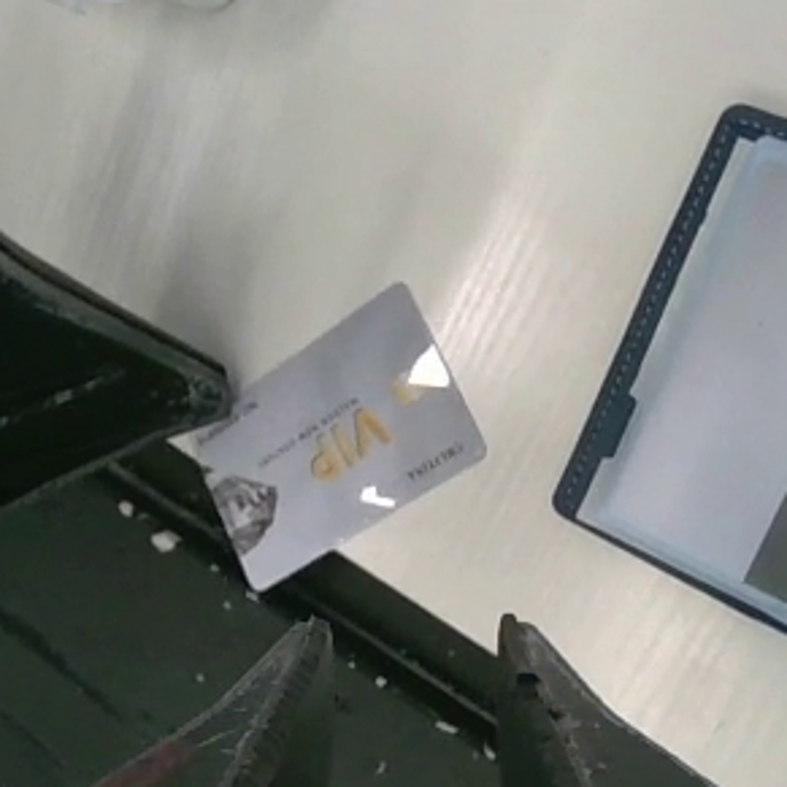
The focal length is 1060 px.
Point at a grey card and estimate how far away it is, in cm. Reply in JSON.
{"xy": [361, 425], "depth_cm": 29.1}
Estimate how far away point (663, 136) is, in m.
0.249
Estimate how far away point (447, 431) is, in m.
0.278
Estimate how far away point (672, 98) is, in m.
0.247
